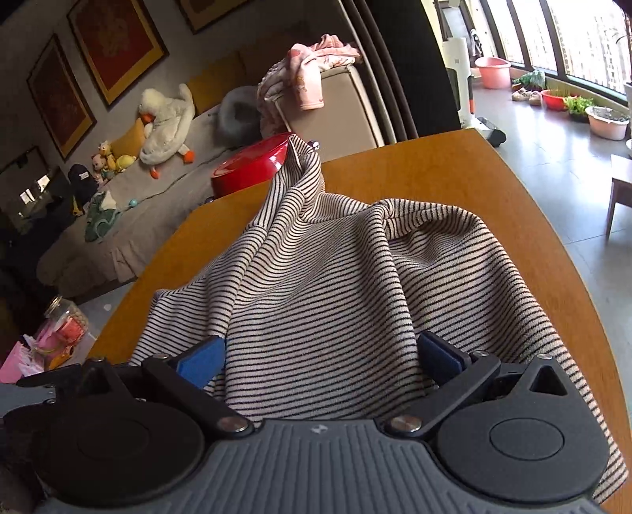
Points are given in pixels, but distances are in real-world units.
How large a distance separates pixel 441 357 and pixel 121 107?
2.344 m

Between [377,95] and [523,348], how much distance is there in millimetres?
949

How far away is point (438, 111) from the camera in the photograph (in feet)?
3.574

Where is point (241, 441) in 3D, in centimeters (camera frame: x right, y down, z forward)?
(-1.6, 3.4, 5.0)

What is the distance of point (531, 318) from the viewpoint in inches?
4.27

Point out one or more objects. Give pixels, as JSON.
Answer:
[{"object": "garment", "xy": [300, 166]}]

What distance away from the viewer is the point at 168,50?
1.244m

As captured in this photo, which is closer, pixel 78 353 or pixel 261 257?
pixel 261 257

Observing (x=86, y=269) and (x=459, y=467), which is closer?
(x=459, y=467)

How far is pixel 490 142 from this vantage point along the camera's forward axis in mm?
1320

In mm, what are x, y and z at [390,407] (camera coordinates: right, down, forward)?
(30, 59, 113)

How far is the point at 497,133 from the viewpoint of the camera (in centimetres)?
129.2

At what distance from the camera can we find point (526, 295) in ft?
0.385

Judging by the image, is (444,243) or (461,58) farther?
(461,58)

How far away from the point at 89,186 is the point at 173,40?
1.373 metres

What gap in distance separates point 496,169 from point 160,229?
119.6 cm

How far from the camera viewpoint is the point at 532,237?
0.565 feet

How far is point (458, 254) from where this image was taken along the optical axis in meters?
0.153
